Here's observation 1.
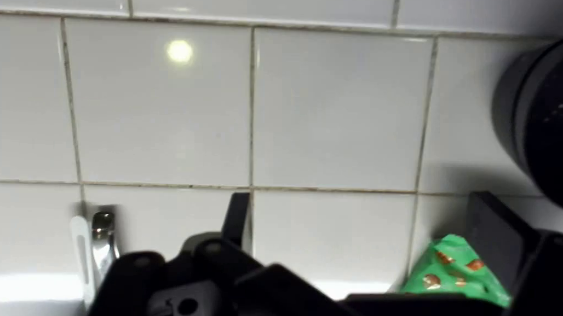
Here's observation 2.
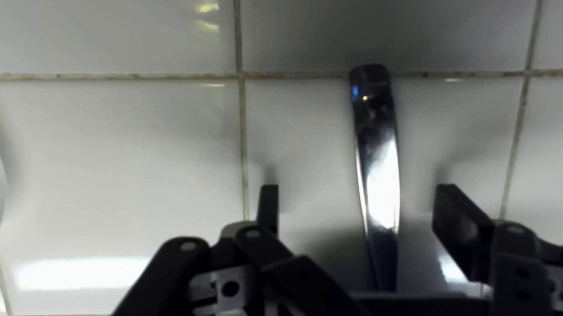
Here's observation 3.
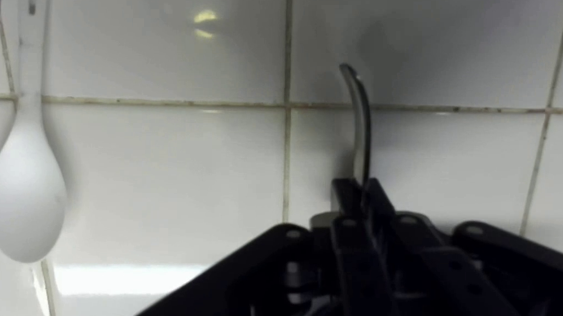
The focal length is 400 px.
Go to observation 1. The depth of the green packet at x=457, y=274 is 265mm.
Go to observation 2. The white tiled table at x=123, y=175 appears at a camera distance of 167mm.
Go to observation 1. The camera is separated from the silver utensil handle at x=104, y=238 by 271mm.
